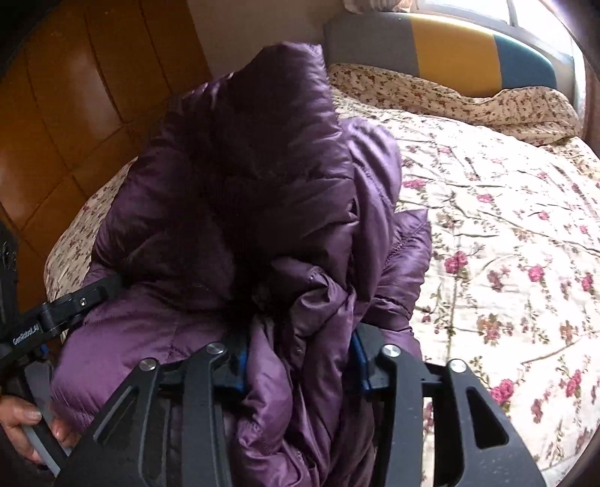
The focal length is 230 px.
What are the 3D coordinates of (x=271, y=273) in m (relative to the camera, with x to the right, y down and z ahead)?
(-0.011, 0.010, 0.100)

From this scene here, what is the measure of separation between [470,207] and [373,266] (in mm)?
177

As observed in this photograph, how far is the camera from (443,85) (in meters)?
0.558

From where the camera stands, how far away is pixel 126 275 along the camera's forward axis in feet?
0.409

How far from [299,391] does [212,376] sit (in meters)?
0.034

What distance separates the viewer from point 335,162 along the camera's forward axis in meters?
0.097

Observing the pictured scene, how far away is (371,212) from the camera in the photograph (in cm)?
9.8

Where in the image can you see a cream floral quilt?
[506,232]

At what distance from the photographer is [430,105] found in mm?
608

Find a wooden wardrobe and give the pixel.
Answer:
(75, 94)

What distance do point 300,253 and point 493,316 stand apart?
0.147 meters

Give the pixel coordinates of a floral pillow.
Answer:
(488,101)

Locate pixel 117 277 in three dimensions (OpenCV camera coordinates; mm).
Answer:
(-122, 18, 122)

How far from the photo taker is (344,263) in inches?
3.67

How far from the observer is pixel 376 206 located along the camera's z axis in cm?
10.0

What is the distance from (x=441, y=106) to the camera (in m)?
0.586

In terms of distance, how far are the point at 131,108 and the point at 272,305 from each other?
132.2 centimetres

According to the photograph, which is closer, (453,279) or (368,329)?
(368,329)

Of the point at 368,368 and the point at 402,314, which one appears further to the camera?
the point at 402,314

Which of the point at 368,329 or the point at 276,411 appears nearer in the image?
the point at 276,411
